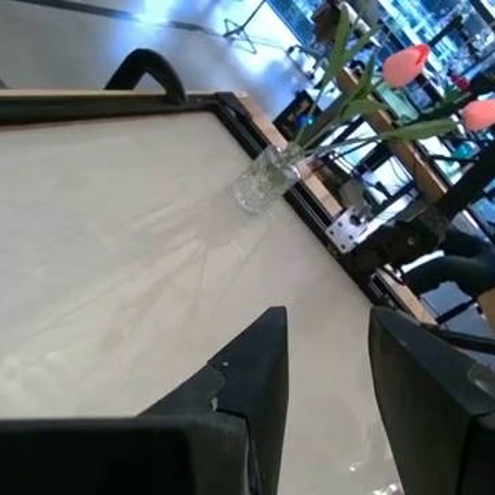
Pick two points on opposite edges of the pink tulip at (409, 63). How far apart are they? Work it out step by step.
Physical span ~ 4.4 cm
Opposite edges: (383, 77), (427, 55)
Span in the image = sqrt((427 - 383)**2 + (77 - 55)**2) = 49 px
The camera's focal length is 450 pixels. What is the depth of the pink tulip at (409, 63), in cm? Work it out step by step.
Distance = focal length * physical span / span in the image = 450 * 4.4 / 49 = 40.4 cm
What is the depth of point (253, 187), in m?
0.62
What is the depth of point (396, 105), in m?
2.16
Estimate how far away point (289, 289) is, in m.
0.59
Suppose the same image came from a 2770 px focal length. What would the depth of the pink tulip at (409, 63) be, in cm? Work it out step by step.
Distance = focal length * physical span / span in the image = 2770 * 4.4 / 49 = 248.7 cm
